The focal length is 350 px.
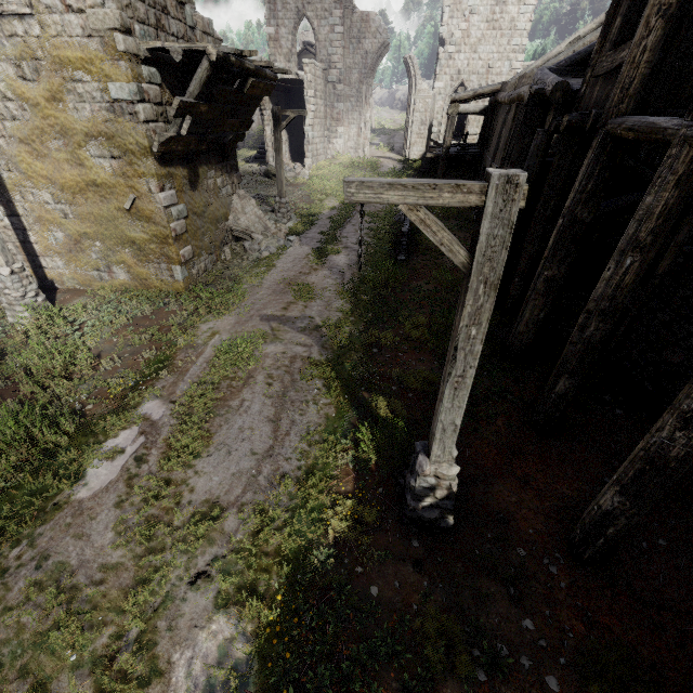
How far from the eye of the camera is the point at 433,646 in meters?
4.07

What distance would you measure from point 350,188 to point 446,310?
7186mm

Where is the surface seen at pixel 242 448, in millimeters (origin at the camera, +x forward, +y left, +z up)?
(6262, 1888, -1849)

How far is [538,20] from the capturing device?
5884 cm

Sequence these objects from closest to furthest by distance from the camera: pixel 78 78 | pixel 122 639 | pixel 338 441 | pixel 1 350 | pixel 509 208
pixel 509 208, pixel 122 639, pixel 338 441, pixel 78 78, pixel 1 350

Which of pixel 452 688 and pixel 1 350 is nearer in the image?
pixel 452 688

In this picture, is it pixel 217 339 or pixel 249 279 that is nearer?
pixel 217 339

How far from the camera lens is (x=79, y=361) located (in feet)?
27.1

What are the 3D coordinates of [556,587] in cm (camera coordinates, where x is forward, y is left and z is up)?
(463, -280, -322)

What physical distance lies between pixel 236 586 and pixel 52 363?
7.39 meters

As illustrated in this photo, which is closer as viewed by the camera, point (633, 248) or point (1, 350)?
point (633, 248)

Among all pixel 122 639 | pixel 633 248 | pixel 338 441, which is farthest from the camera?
pixel 338 441

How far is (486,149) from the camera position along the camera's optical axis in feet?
58.7

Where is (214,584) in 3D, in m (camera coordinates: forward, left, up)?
(4.41, 1.68, -3.03)

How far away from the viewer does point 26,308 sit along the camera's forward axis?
969 centimetres

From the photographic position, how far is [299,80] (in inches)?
981

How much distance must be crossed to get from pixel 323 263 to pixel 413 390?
23.2ft

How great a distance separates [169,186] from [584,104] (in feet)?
34.8

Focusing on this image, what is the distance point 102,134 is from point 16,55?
2.27m

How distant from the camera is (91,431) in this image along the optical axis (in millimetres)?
6672

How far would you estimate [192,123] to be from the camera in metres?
9.73

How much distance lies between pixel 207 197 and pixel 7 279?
6.28 meters

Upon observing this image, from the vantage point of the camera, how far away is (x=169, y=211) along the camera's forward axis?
10.3m
